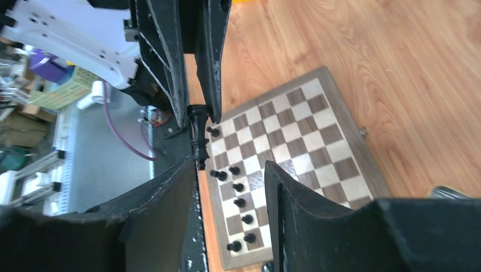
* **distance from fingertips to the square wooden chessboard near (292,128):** 30 cm.
